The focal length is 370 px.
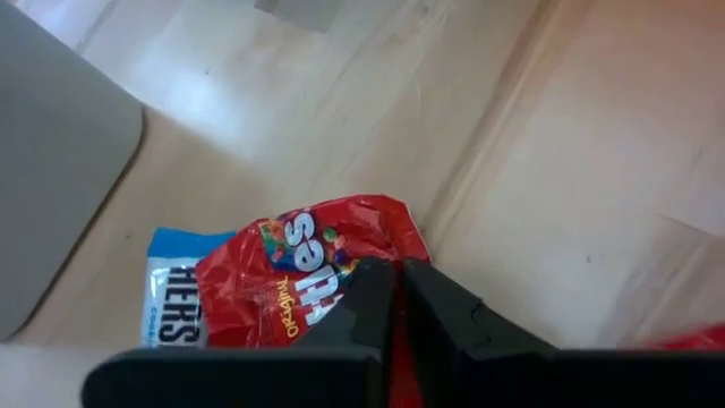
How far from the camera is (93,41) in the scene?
0.184m

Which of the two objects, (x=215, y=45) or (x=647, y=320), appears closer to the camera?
(x=647, y=320)

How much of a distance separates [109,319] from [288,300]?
8.3cm

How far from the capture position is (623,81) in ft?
0.362

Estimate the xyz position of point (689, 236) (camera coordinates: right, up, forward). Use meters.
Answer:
(0.085, -0.008, 0.096)

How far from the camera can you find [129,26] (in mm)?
179

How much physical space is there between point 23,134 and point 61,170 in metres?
0.018

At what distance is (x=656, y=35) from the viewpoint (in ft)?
0.365

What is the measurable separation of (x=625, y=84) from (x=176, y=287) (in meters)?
0.155

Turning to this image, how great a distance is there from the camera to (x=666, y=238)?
3.82 inches

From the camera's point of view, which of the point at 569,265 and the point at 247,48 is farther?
the point at 247,48

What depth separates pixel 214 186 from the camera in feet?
0.460

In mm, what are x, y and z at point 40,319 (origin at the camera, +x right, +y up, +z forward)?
(-131, -45, 146)

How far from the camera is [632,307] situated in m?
0.095

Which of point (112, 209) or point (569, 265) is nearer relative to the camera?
point (569, 265)

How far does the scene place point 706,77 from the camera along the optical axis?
10.4 cm

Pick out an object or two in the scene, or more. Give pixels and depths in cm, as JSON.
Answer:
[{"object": "blue-and-white bar", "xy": [176, 299], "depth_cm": 11.8}, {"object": "red candy pack", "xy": [312, 266], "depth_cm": 10.8}]
